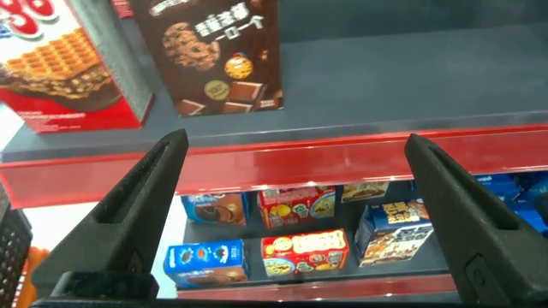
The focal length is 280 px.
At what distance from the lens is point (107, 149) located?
208mm

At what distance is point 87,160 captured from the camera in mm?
205

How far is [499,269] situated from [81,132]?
0.258 metres

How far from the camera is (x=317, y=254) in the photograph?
44.6cm

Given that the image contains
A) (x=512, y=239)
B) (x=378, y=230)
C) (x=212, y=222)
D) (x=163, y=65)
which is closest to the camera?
(x=512, y=239)

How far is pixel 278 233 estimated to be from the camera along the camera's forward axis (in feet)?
1.774

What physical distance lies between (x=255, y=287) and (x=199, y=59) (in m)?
0.417

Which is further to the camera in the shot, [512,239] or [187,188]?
[187,188]

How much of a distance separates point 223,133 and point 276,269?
336 millimetres

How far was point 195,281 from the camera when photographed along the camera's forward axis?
1.527ft

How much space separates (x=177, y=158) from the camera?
0.114 m

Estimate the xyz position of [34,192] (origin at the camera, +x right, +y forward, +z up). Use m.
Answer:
(-0.184, 0.212, -0.027)

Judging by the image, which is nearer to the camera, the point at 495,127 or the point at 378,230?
the point at 495,127

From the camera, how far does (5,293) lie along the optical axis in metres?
0.249

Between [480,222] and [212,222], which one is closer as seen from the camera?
[480,222]

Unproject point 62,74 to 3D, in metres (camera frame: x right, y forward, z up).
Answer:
(-0.138, 0.181, 0.054)

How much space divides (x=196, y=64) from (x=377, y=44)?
0.188 m

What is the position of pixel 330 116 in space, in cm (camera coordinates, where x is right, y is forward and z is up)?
(4.3, 21.7, 3.1)

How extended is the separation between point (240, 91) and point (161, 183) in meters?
0.125

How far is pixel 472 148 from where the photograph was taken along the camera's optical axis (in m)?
0.208

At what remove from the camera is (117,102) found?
0.202 m

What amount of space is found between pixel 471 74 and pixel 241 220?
43.3 cm

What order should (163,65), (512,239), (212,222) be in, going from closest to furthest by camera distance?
1. (512,239)
2. (163,65)
3. (212,222)
